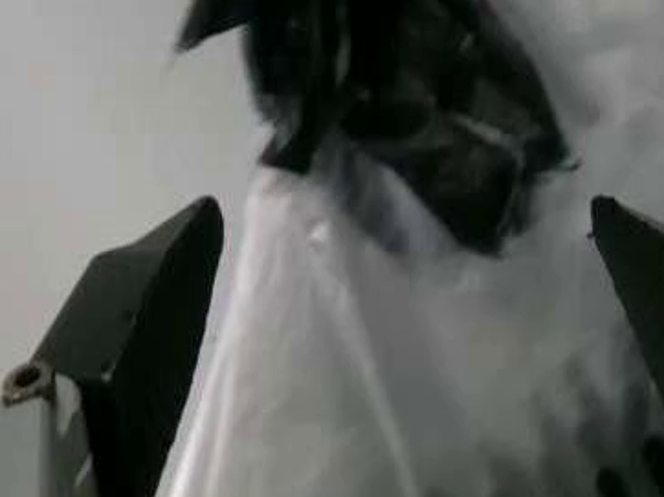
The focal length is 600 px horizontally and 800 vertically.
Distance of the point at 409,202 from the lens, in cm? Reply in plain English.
Seen from the camera, the point at 409,202 lies at a depth of 16.2 centimetres.
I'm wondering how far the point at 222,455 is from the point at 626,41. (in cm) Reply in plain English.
The point at 626,41 and the point at 222,455 sit about 13.9 centimetres from each other.
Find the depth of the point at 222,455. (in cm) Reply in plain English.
The distance from the camera to the point at 222,455 comes out to 18.3 centimetres.
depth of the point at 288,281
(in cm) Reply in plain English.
From the viewpoint of this photo, the point at 288,281 is 17.9 centimetres away.
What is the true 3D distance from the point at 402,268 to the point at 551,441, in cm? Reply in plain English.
From the point at 402,268 to the point at 551,441 it is 5.2 centimetres.
